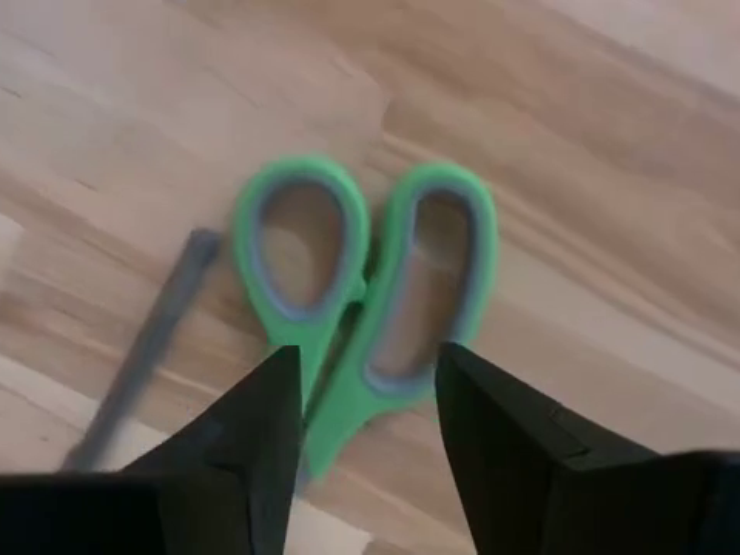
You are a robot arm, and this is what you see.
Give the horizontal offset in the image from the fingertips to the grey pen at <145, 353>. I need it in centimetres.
Close to 6.6 centimetres left.
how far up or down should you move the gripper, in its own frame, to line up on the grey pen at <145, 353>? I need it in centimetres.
It's 2.2 centimetres down.
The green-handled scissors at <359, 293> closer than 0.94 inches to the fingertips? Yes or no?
No.
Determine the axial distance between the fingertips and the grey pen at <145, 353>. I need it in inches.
Looks like 1.7 inches.
